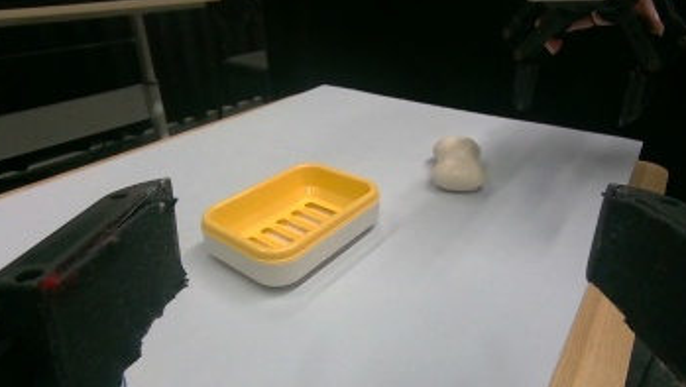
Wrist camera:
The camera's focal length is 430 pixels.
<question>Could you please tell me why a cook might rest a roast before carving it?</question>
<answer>Resting a roast helps it keep more of its juices when it is carved.</answer>
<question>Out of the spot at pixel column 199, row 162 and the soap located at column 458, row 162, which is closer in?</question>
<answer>soap located at column 458, row 162</answer>
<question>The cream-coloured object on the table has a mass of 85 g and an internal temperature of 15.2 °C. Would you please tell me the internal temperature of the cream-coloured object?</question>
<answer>15.2 °C</answer>
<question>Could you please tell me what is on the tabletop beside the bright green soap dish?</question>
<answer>The soap dish is actually yellow and white, not green, and a cream-coloured rounded object is near it.</answer>
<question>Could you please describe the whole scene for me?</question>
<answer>A yellow and white soap dish sits on a pale tabletop, with a cream-coloured, rounded object that narrows in the middle lying behind it. Dark gripper fingers show at the left and right edges, and another dark gripper-like device is at the top right. The background is mostly dark, with part of a table or shelf frame at the upper left.</answer>
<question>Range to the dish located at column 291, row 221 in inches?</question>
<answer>14.3</answer>
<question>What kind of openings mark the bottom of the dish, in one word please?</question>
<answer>Slots</answer>
